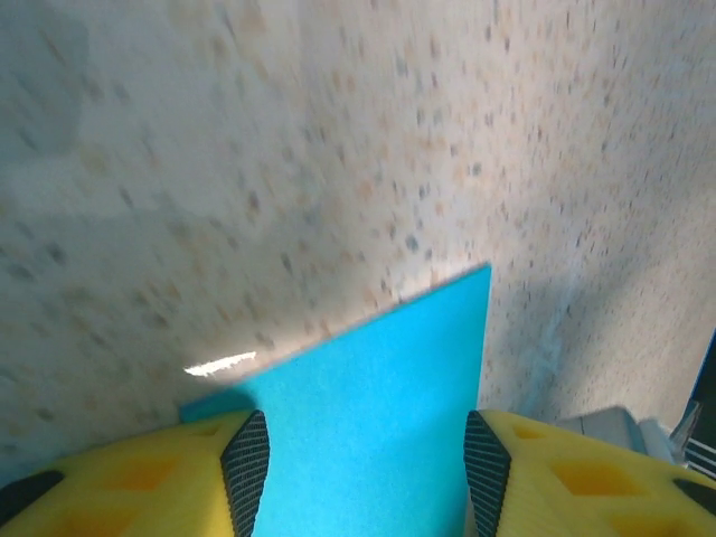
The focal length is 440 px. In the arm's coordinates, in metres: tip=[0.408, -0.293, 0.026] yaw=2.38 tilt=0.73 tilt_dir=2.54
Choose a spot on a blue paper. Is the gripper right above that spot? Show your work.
Blue paper: pixel (366, 411)
Where the gripper would land: (322, 394)
Offset right in the image ~ 0.014 m
Offset up in the image ~ -0.013 m
Image right, in the arm's axes = (cos(yaw), sin(yaw)) = (cos(2.38), sin(2.38)) = (-0.724, 0.690)
Image up, in the arm's axes = (-sin(yaw), cos(yaw)) = (-0.690, -0.724)
Move = offset right * image right + offset up * image up = 0.014 * (-0.724, 0.690) + (-0.013) * (-0.690, -0.724) = (-0.001, 0.019) m
New position = tip + move = (0.408, -0.293) + (-0.001, 0.019) = (0.407, -0.274) m
Length of the move = sqrt((-0.001)**2 + 0.019**2) = 0.019 m
Lined up (within 0.02 m)? 0.019 < 0.02, so yes
